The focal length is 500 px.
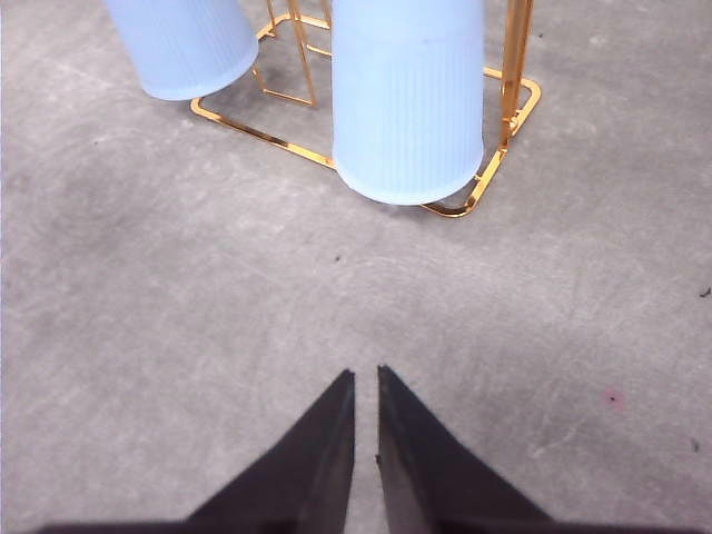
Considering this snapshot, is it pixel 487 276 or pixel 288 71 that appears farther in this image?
pixel 288 71

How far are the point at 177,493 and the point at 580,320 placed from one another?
0.21 metres

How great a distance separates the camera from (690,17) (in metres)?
0.37

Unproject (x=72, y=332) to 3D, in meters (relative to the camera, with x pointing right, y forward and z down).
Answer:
(-0.168, 0.290, 0.038)

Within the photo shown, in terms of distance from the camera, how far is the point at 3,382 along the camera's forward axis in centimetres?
27.8

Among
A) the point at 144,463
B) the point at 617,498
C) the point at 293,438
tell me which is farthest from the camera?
the point at 144,463

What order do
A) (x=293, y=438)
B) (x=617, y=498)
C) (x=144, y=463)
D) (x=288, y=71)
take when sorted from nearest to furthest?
(x=293, y=438) → (x=617, y=498) → (x=144, y=463) → (x=288, y=71)

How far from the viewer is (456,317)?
0.27 metres

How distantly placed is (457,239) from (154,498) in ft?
0.67

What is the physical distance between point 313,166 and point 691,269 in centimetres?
22.9

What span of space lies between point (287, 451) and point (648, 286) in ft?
0.80

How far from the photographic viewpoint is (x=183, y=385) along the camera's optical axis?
10.43 inches

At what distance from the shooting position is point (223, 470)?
24.0 centimetres

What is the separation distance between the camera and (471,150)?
254 millimetres

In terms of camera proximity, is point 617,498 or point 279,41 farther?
point 279,41

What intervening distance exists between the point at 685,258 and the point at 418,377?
0.518 feet

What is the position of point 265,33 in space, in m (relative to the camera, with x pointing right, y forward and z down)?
(-0.083, 0.419, -0.192)

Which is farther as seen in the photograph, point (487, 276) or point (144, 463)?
point (487, 276)

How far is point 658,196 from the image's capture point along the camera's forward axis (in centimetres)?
29.4

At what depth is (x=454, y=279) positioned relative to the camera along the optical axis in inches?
11.02

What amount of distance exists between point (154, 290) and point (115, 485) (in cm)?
10.7

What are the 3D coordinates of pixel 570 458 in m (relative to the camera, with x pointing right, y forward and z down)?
(0.091, 0.226, 0.086)

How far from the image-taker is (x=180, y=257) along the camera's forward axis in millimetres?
309
